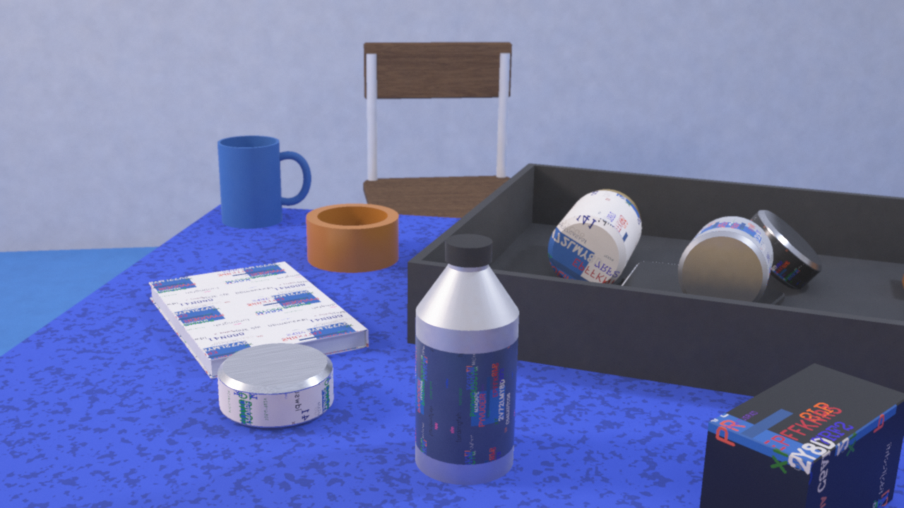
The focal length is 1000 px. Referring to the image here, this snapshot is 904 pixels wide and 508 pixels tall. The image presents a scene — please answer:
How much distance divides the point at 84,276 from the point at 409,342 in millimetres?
2832

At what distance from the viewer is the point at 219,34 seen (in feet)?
11.671

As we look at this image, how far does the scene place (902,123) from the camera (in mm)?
4090

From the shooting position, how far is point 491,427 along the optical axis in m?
0.649

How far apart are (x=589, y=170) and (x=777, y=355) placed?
45.5 cm

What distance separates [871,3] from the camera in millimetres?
3908

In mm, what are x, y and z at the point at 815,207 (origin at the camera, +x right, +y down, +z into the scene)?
(402, -51, 1110)

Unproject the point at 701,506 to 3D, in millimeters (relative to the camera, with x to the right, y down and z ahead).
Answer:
(150, 153, 605)

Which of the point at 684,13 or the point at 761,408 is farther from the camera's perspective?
the point at 684,13

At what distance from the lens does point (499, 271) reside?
835 millimetres

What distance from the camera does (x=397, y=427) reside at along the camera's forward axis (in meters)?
0.731

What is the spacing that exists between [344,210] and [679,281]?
1.355ft

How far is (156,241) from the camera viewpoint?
375.4 cm

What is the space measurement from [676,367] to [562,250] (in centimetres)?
22.3

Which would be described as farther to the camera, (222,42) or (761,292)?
(222,42)

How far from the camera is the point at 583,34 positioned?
376.5 centimetres

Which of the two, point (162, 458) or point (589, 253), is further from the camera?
point (589, 253)
